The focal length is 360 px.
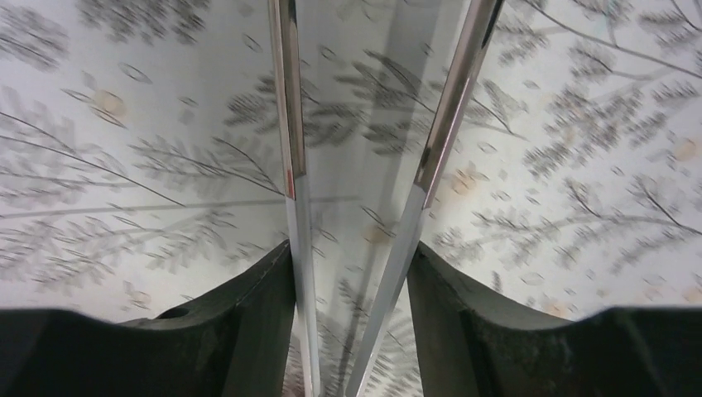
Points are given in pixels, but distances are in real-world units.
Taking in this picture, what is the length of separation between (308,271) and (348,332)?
0.04 m

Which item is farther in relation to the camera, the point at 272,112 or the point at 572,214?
the point at 572,214

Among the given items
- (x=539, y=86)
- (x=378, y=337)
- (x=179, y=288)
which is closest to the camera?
(x=539, y=86)

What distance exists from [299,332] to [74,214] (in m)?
0.10

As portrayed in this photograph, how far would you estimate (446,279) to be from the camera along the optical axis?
0.10 m

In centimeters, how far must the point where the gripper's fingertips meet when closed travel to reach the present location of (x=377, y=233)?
1.2

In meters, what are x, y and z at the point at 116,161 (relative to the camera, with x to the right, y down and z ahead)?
(-0.086, -0.015, 0.128)

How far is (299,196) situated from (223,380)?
0.275ft

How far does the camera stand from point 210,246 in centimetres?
14.7

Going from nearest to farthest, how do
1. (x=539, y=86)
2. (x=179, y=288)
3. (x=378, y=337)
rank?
(x=539, y=86) → (x=179, y=288) → (x=378, y=337)

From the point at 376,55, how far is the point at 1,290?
178mm

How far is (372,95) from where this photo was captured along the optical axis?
128mm

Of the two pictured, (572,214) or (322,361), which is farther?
(322,361)

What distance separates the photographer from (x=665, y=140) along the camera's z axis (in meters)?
0.15

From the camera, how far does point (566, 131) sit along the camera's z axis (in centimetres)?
14.1

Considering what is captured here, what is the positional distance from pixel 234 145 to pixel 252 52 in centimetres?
3.3

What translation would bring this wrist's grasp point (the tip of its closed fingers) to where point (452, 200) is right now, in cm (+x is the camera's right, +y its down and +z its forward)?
(4.2, -1.9, 0.0)

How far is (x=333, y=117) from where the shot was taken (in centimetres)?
13.0

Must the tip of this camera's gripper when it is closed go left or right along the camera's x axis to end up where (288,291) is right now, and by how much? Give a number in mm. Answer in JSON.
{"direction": "left", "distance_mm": 21}

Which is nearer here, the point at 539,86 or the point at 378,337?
the point at 539,86

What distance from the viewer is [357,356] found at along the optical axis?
183 millimetres

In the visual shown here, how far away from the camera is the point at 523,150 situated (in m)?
0.14

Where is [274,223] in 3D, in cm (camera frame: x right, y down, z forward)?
(-3.2, 0.9, 14.4)

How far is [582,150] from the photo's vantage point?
145 mm

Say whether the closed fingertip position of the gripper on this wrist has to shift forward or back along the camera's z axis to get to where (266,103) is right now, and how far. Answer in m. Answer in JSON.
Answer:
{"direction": "back", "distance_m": 0.024}

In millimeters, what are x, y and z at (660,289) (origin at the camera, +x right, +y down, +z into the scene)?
(159, 45, 184)
